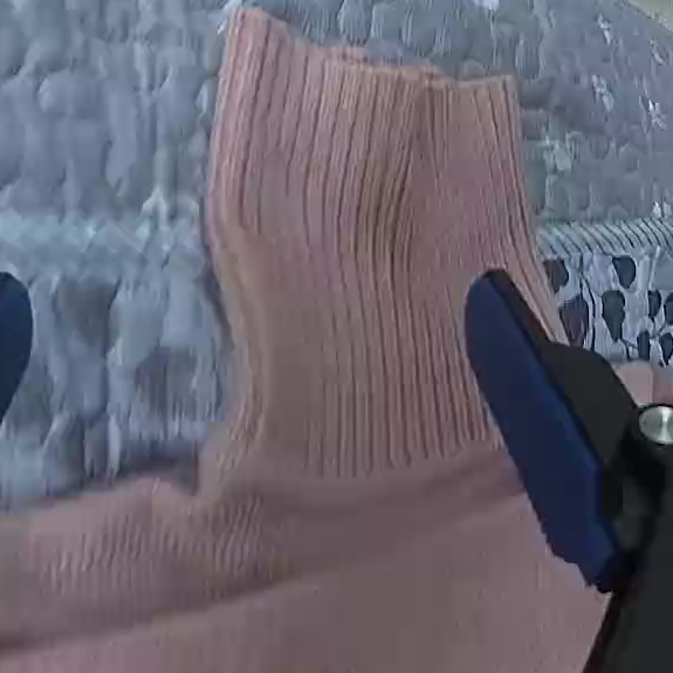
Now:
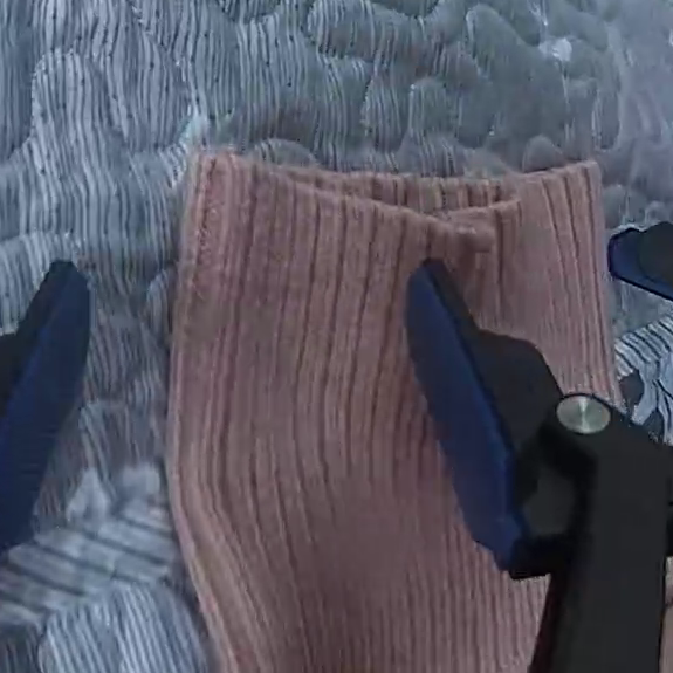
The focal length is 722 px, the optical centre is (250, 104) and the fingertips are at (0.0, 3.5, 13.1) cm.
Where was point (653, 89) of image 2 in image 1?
[578, 52]
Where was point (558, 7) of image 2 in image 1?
out of view
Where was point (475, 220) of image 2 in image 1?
[414, 89]
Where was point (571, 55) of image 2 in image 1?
[499, 7]
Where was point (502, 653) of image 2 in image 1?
[444, 434]
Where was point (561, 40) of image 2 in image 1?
out of view
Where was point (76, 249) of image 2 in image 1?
[162, 56]
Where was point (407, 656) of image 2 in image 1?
[365, 400]
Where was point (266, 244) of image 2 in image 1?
[273, 68]
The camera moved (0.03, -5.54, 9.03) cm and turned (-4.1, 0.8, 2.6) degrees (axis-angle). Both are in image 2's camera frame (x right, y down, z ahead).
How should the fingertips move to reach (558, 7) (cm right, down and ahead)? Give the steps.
In image 1: out of view, so can't triangulate
Depth ≈ 22.9 cm
Right of the camera ≈ 10.5 cm
Down from the camera ≈ -3.3 cm
From the fingertips = (right, down, depth) - fingertips = (10.5, -3.3, 22.9) - (0.0, 3.5, 13.1) = (10.5, -6.8, 9.8) cm
Would the fingertips close on that exact spot? no
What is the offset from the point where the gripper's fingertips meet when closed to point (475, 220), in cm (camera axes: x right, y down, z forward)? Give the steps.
In image 1: (414, 89)
Lens distortion: small
With the camera's turn undone = (414, 89) rotated by (4.1, -0.8, -2.6) degrees = (402, 30)
Disparity in y = 30 - 220 = -190 px
Pixels from centre = 30 - 104 = -74 px
Depth = (focal length * move down - pixels from centre * move ahead) / disparity = (722 * (-5.54) - (-74) * 9.03) / (-190) = (-3999.88 - (-668.22)) / (-190) = -3331.66 / (-190) = 17.5 cm
Right of the camera ≈ 5.7 cm
Down from the camera ≈ 2.9 cm
From the fingertips = (right, down, depth) - fingertips = (5.7, 2.9, 17.5) - (0.0, 3.5, 13.1) = (5.7, -0.6, 4.4) cm
Would the fingertips close on that exact spot? no
